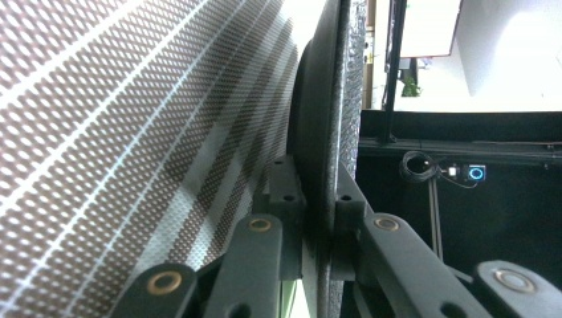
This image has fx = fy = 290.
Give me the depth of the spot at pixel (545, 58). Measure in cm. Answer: Its depth is about 279.2 cm.
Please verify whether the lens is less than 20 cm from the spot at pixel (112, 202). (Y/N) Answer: Y
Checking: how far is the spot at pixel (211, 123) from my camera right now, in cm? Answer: Close to 11.7 cm.
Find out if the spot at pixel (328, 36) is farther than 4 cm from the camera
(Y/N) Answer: Y
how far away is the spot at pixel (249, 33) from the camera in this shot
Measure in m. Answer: Approximately 0.146 m.
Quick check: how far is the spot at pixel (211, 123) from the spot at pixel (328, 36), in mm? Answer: I'd say 59 mm.
